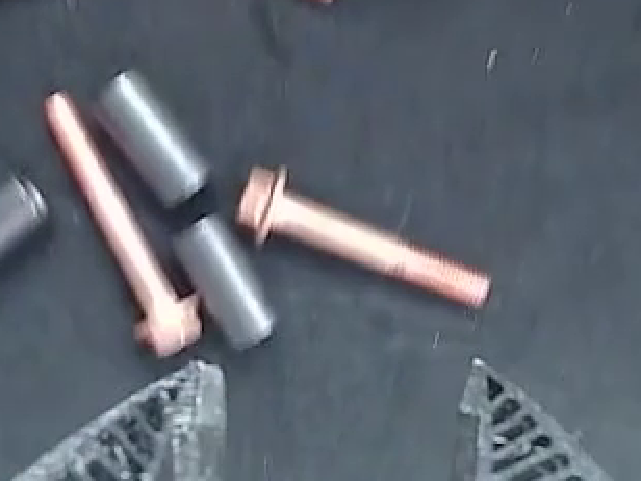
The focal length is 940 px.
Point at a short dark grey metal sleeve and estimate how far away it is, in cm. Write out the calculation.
Position in the image: (132, 113)
Endpoints: (110, 84), (192, 194)
Apparent span = √((192 - 110)² + (194 - 84)²) = 137 px
Physical span ≈ 3.7 cm
Depth = focal length · physical span / apparent span = 940 · 3.7 / 137 = 25.4 cm
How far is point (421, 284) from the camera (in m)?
0.27
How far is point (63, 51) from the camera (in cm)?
26.6
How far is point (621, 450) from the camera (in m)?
0.28
